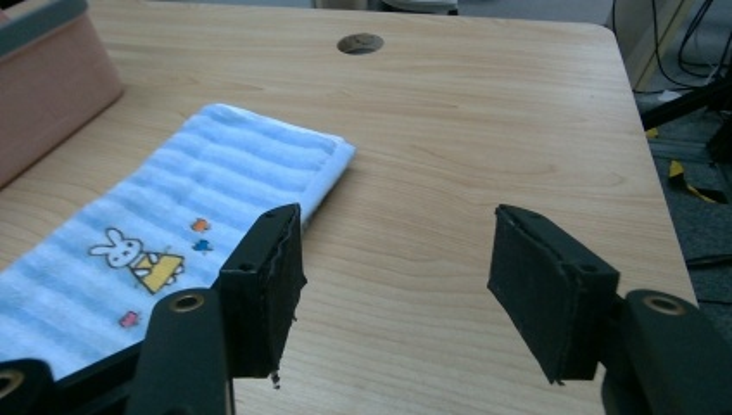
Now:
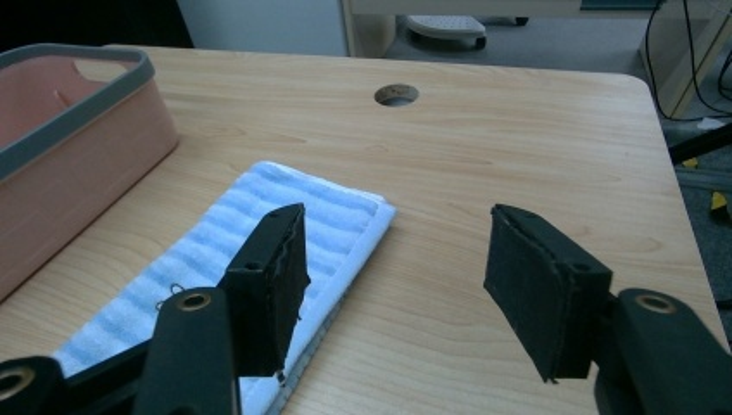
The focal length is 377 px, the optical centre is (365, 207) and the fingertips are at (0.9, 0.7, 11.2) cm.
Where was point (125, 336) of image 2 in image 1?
[51, 282]
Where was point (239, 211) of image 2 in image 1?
[186, 154]
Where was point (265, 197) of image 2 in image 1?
[215, 140]
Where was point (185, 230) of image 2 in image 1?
[125, 176]
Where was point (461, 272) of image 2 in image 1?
[423, 210]
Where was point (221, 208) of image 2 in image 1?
[167, 151]
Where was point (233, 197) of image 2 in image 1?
[181, 141]
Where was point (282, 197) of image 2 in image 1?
[233, 139]
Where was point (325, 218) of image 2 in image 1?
[280, 159]
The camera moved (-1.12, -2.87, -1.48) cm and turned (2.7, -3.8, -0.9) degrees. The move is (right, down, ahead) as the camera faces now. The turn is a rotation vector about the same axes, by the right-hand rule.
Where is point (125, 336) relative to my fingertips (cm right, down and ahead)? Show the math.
Same point in image 1: (51, 282)
Lens distortion: small
Without the rotation = (51, 282) rotated by (-2.7, 3.8, 0.9) degrees = (87, 292)
Disparity in y = 292 − 336 = -44 px
Pixels from centre = 292 − 207 = 85 px
Depth = (focal length × move down − pixels from centre × move ahead) / disparity = (377 × (-2.87) − 85 × (-1.48)) / (-44) = (-1081.99 − (-125.8)) / (-44) = -956.19 / (-44) = 21.7 cm
Right of the camera ≈ -14.0 cm
Down from the camera ≈ 7.5 cm
From the fingertips = (right, down, depth) − fingertips = (-14.0, 7.5, 21.7) − (0.9, 0.7, 11.2) = (-14.9, 6.8, 10.5) cm
If I closed now, would that point be between the fingertips? no
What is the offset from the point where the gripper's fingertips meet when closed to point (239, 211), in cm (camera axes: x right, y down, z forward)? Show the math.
Same point in image 1: (186, 154)
Lens distortion: small
Without the rotation = (186, 154) rotated by (-2.7, 3.8, 0.9) degrees = (217, 171)
Disparity in y = 171 − 211 = -40 px
Pixels from centre = 171 − 207 = -36 px
Depth = (focal length × move down − pixels from centre × move ahead) / disparity = (377 × (-2.87) − (-36) × (-1.48)) / (-40) = (-1081.99 − 53.28) / (-40) = -1135.27 / (-40) = 28.4 cm
Right of the camera = (x − centre x) × depth / focal length = (239 − 365) × 28.4 / 377 = -9.5 cm
Down from the camera = (y − centre y) × depth / focal length = (211 − 207) × 28.4 / 377 = 0.3 cm
From the fingertips = (right, down, depth) − fingertips = (-9.5, 0.3, 28.4) − (0.9, 0.7, 11.2) = (-10.4, -0.4, 17.2) cm
If I closed now, would that point be between the fingertips? no
